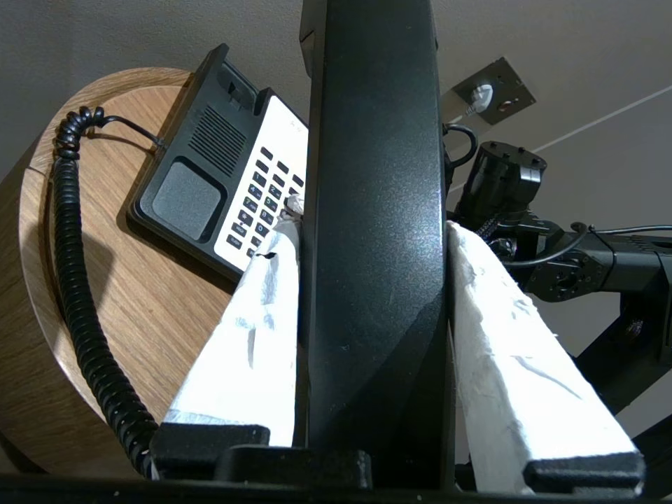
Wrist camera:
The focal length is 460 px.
Operator: is point <139, 106> behind point <417, 145> depth-wise
1) Yes
2) No
Robot: 1)
Operator: From this vantage point, how far off is point <577, 166>?
1) 90.4 cm
2) 46.0 cm
3) 177.7 cm
4) 23.4 cm
Robot: 1)
Operator: Please report how much more distance separates the camera from point <563, 201> than from point <66, 359>.
1) 88.7 cm
2) 62.3 cm
3) 126.5 cm
Robot: 2)
Operator: Along the viewing direction, how far away is point <654, 61>?
1) 45.5 cm
2) 79.1 cm
Robot: 2)
Operator: What's the distance to point <547, 123> from the camera position?
1) 60.4 cm
2) 91.3 cm
Robot: 2)
